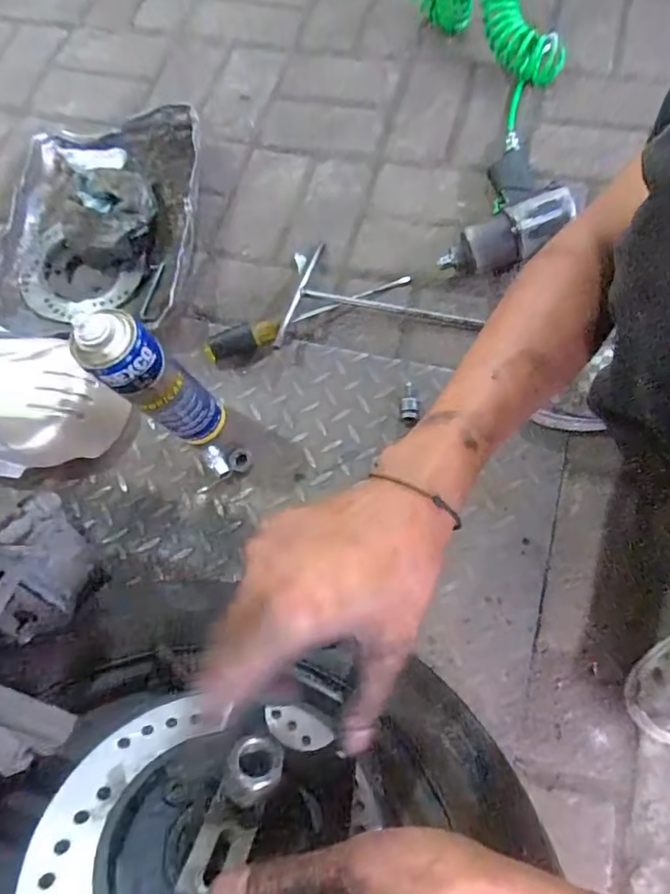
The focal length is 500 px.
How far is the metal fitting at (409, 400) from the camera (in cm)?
61.2
